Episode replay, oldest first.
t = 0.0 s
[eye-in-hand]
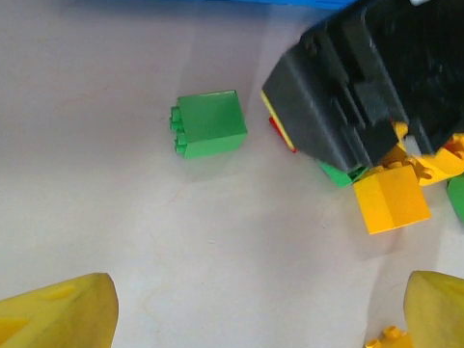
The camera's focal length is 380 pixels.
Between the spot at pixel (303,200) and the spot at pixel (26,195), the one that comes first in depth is the spot at pixel (26,195).
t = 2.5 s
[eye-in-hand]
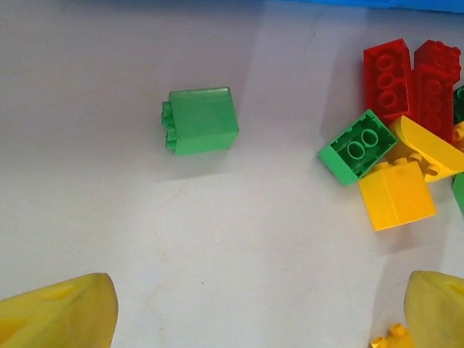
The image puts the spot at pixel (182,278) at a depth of 23.4 centimeters.
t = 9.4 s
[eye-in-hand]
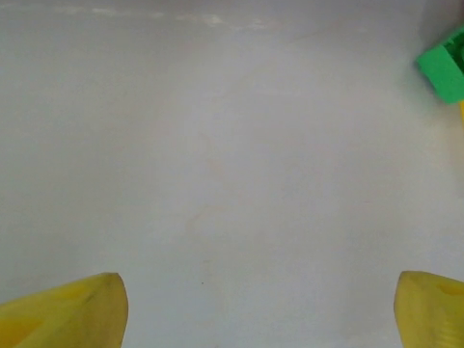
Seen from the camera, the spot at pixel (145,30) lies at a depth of 16.8 centimeters.
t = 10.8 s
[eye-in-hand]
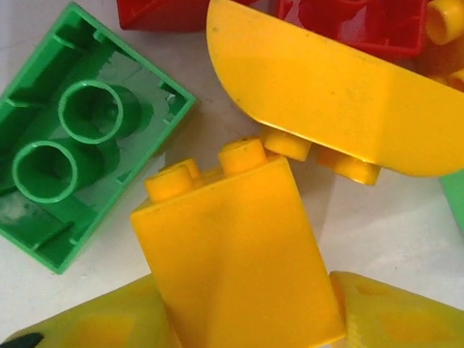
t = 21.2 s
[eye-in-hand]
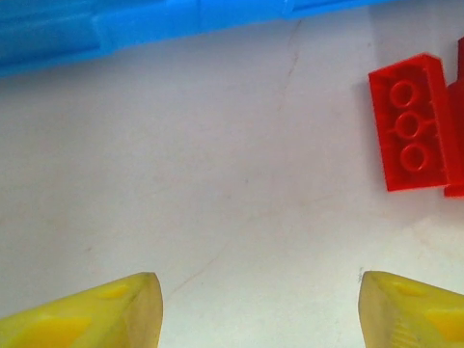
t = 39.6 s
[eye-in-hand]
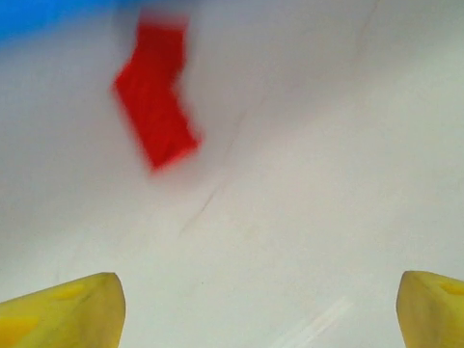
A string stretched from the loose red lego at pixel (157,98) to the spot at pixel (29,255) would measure 11.3 centimeters.
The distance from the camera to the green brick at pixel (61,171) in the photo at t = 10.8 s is 9.5 centimeters.
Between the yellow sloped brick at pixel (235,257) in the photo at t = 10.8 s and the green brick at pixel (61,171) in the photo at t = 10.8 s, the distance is 5.0 centimeters.
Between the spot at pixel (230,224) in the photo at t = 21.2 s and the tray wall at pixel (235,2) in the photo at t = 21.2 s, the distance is 10.4 centimeters.
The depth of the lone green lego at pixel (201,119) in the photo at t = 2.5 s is 23.1 centimeters.
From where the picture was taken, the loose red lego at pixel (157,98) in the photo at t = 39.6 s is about 23.1 centimeters away.
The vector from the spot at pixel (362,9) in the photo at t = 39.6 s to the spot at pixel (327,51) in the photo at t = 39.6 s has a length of 6.0 centimeters.
